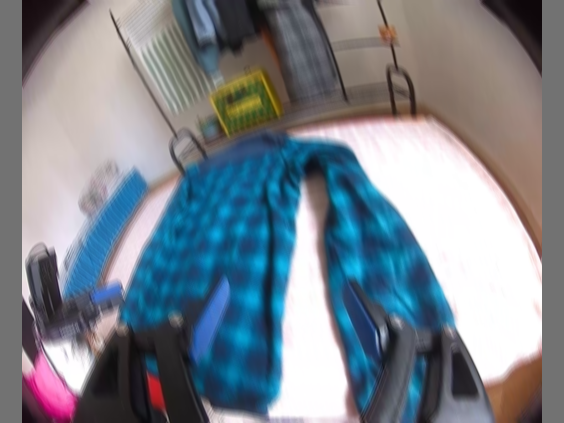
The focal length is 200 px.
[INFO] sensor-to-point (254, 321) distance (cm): 23.0
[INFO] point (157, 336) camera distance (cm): 5.9
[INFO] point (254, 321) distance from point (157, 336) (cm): 18.9
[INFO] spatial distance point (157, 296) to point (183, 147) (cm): 165.7
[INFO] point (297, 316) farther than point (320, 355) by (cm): 4.2
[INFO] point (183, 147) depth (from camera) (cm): 157.8
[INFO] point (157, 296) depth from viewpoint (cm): 31.9
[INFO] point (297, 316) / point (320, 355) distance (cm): 6.2
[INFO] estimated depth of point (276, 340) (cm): 21.1
